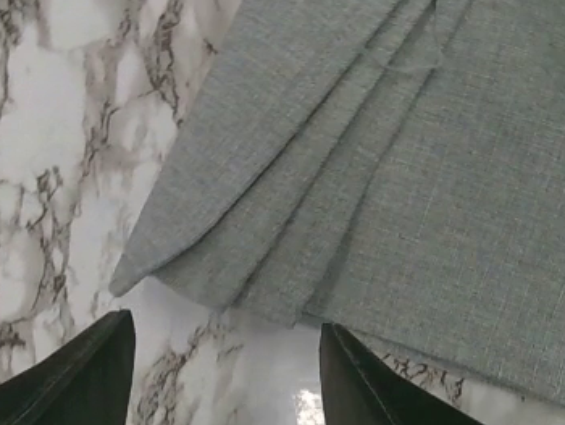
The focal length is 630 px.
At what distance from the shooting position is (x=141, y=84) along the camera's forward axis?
25.0 centimetres

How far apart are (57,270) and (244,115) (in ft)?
0.335

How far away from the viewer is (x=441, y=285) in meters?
0.229

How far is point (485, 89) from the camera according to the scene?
22.8cm

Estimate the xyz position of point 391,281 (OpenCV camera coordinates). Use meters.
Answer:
(0.040, 0.026, 0.232)

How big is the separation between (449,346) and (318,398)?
0.052m

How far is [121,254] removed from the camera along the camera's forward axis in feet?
0.821

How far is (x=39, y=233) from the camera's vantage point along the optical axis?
0.842 ft

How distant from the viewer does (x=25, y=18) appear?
0.850 feet

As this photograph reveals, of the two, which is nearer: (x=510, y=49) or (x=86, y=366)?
(x=86, y=366)

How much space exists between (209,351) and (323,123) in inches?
3.81

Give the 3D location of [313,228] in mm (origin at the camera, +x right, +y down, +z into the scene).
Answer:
(11, 6, 230)

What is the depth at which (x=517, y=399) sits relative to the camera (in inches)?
8.81

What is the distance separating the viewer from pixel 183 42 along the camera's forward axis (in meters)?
0.247

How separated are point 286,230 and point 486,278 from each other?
0.240 feet

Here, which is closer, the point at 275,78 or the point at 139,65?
the point at 275,78

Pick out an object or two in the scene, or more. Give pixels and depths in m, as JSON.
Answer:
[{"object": "napkin", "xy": [502, 155], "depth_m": 0.226}]

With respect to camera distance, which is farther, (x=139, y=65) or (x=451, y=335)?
(x=139, y=65)
